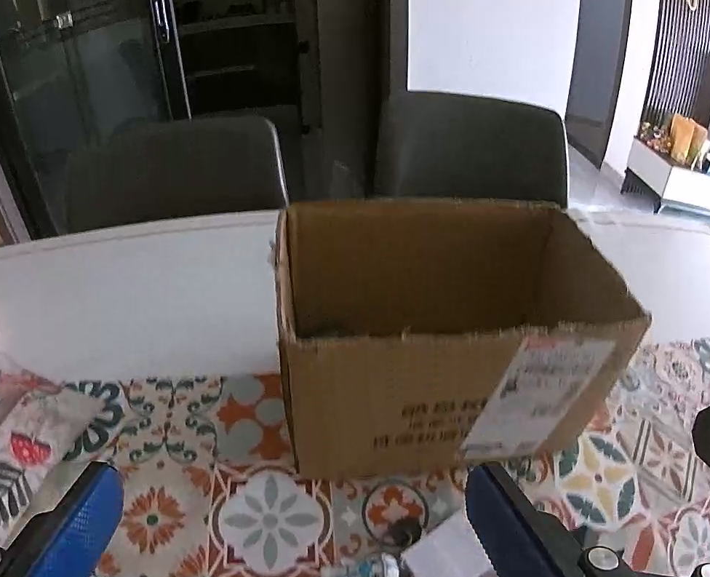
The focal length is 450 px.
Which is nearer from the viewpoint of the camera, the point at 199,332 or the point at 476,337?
the point at 476,337

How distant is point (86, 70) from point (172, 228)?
3.649 ft

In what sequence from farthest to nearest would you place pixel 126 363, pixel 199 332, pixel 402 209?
pixel 199 332, pixel 126 363, pixel 402 209

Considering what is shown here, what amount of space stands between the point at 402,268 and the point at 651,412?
300 millimetres

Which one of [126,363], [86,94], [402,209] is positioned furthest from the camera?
[86,94]

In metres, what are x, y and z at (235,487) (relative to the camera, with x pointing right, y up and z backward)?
(-0.090, -0.151, -0.309)

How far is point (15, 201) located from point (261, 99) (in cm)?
205.6

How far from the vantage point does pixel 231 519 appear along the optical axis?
0.947 ft

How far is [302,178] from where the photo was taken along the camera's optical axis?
2.260 meters

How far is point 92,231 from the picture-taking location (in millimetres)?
602

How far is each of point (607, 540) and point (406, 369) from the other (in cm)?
24.0

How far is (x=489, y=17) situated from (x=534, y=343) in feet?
4.458

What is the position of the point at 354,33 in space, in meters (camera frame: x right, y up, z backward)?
(0.027, 0.892, -1.386)

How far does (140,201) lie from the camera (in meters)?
0.639

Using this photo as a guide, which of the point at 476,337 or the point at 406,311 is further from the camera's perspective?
the point at 406,311

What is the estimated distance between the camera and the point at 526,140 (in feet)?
2.580

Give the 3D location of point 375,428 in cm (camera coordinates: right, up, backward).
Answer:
(1.4, -8.7, -27.1)

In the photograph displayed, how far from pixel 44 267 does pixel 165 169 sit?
0.236 metres

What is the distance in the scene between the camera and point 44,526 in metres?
0.065

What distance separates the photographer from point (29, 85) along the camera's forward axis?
117.0 centimetres

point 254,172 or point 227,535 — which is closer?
point 227,535

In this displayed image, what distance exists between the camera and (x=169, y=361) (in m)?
0.409

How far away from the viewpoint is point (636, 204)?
95.30 inches
